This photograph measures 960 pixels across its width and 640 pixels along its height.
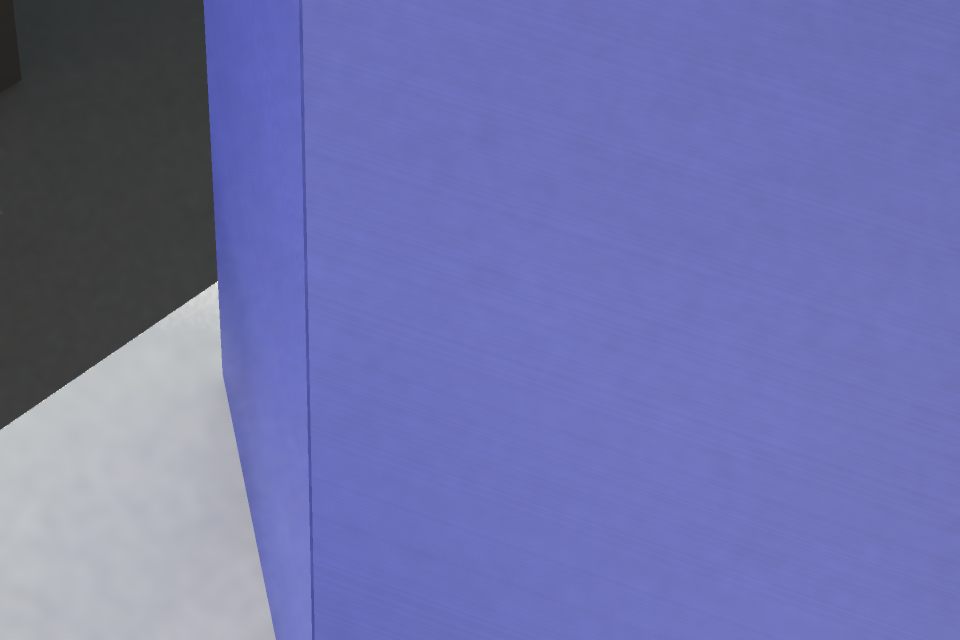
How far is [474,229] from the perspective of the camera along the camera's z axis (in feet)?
2.56

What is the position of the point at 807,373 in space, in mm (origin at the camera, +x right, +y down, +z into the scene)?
(92, 15, 762)

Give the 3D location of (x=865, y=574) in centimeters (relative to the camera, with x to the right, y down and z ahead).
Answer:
(11.5, 7.6, 80.5)

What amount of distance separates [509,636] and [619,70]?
0.25m

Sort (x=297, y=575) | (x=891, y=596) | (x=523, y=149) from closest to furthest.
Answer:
1. (x=523, y=149)
2. (x=891, y=596)
3. (x=297, y=575)

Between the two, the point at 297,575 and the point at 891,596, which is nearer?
the point at 891,596

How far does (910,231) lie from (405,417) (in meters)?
0.20

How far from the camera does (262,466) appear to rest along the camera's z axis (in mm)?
1077

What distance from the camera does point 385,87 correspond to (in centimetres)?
75.8

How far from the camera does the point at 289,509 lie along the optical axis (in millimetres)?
984

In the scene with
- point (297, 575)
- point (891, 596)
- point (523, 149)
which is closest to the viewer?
point (523, 149)

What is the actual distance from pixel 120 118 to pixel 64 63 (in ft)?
0.32

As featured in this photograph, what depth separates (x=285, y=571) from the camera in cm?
103.2

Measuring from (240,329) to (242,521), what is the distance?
10.4 cm

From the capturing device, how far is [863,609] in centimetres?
81.5

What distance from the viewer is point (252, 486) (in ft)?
3.73

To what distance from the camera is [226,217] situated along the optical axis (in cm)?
110.1

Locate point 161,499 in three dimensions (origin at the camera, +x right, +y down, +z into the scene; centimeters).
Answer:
(-13.8, 7.8, 117.0)

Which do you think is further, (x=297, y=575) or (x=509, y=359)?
(x=297, y=575)

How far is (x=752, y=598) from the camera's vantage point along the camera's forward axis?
832mm

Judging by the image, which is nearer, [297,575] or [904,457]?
[904,457]

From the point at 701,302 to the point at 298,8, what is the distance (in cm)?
14.2

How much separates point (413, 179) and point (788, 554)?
0.16 meters
